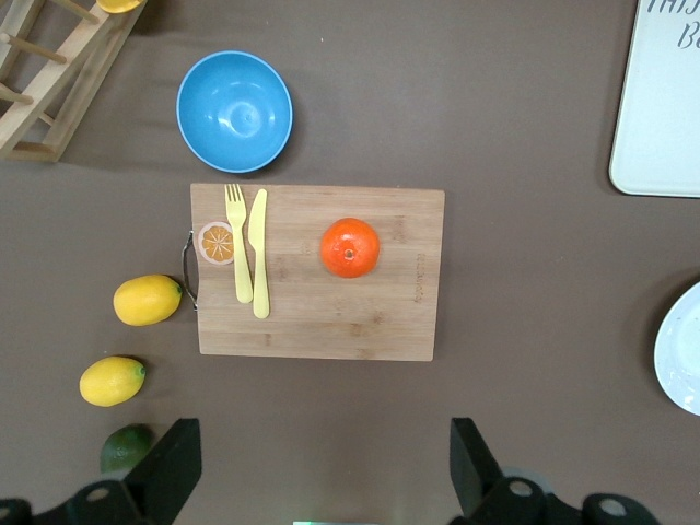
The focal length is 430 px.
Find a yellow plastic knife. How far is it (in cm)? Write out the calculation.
Position in the image: (256, 226)
Edge pixels: (256, 195), (260, 317)
Size in the image = √((260 - 256)² + (317 - 195)²) = 122 px
Real size ≈ 16.5 cm
Depth = focal length · real size / size in the image = 430 · 16.5 / 122 = 58.2 cm
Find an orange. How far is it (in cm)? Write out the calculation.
Position in the image: (351, 243)
Edge pixels: (321, 247), (380, 247)
Size in the image = 380 - 321 = 59 px
Real size ≈ 7.2 cm
Depth = focal length · real size / size in the image = 430 · 7.2 / 59 = 52.5 cm
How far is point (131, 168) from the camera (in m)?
0.553
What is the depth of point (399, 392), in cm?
61.6
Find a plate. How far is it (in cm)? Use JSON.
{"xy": [676, 350], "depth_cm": 59.3}
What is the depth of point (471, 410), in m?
0.622
